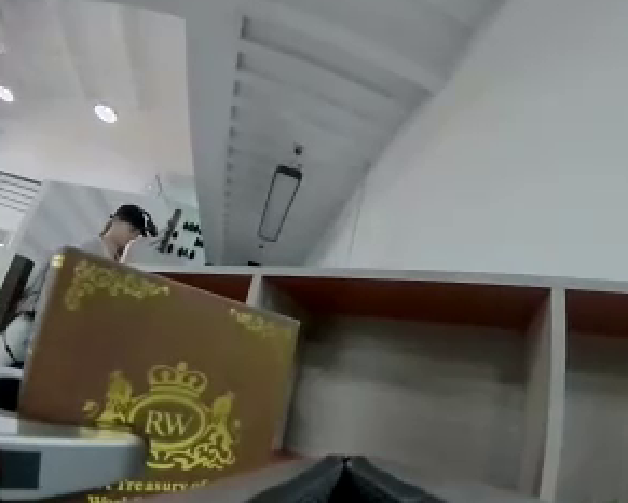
1. how far away is the spot at pixel [281, 216] from the camera in this shot
[centimeters]
Approx. 276.2 centimetres
2. I'd like to know the distance between the cover at [160, 389] and the spot at pixel [281, 216]. [centimeters]
Approx. 263.5 centimetres
3. From the camera, how far is the cover at [160, 389] (centimeters)?
Approx. 15.9 centimetres
4. Tell me how far into the scene the spot at pixel [121, 165] sits, measured from the camera. [centimeters]
Approx. 558.6 centimetres
5. The spot at pixel [469, 14] vs the spot at pixel [510, 145]: is the first one nearer the camera?
No
6. How far does the spot at pixel [437, 460] lie from the point of view of this shot (centimeters)?
Approx. 30.2 centimetres
